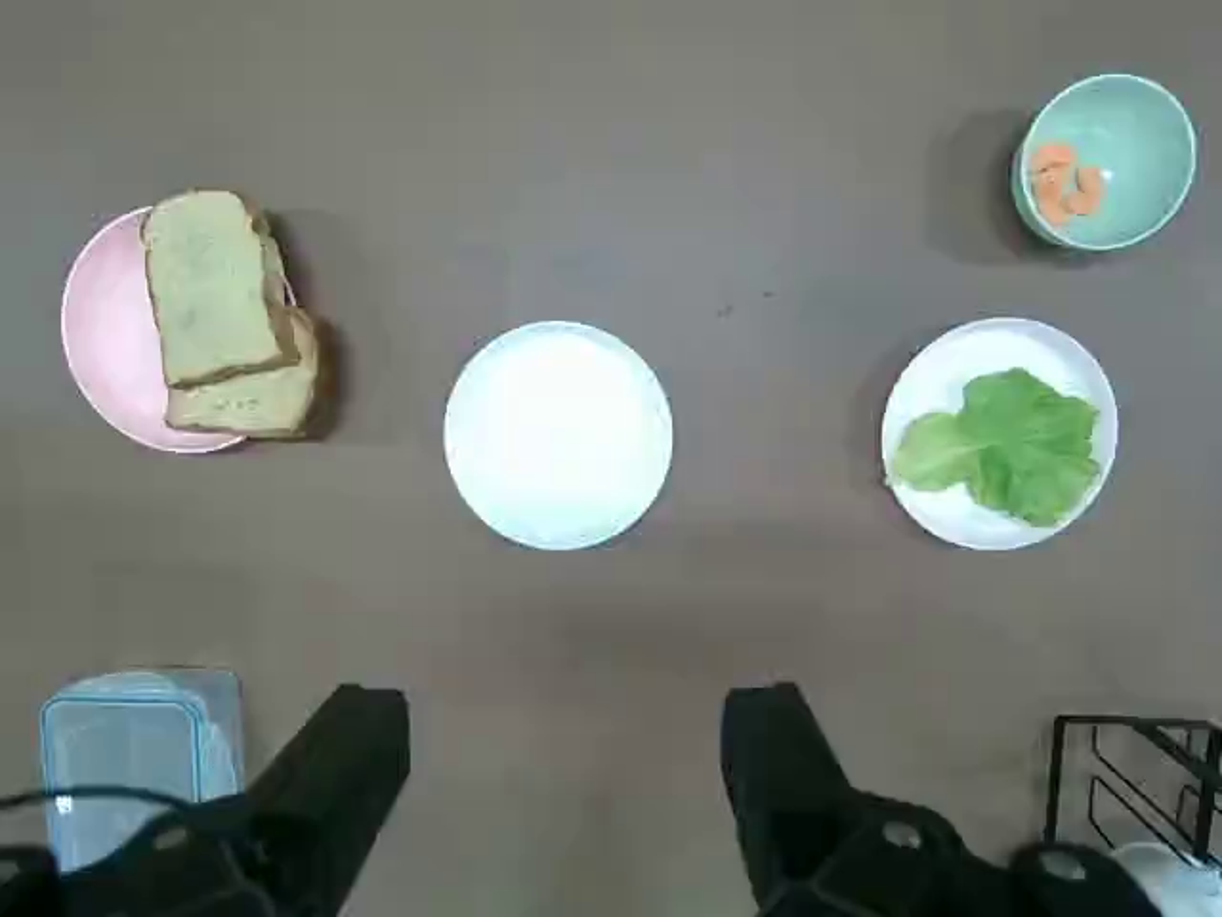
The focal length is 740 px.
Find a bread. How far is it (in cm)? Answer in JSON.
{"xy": [214, 272], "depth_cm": 55.8}
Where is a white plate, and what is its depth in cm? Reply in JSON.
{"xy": [995, 344], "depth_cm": 58.4}
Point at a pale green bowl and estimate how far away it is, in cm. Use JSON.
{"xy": [1127, 125], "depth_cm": 53.6}
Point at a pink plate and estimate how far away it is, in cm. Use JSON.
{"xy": [111, 348], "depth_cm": 60.6}
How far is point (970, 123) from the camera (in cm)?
56.8
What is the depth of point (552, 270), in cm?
59.7
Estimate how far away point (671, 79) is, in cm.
57.4
